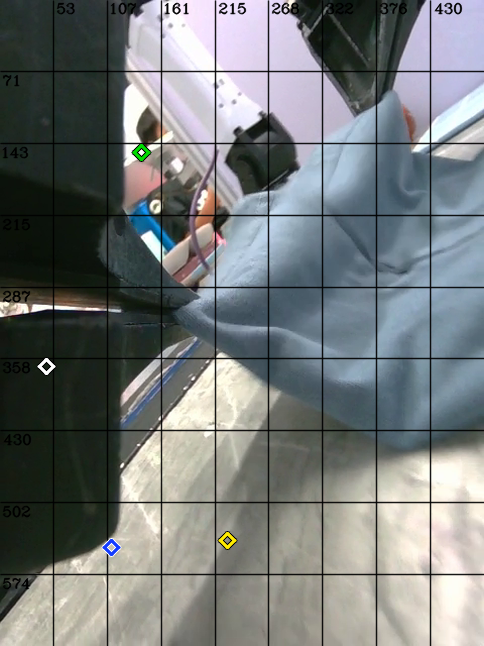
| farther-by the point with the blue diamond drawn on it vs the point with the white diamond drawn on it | 5 inches |
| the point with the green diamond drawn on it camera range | 40 inches |
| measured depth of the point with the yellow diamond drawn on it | 5 inches |
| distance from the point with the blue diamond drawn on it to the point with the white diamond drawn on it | 7 inches |
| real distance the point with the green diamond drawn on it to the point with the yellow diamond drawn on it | 42 inches |
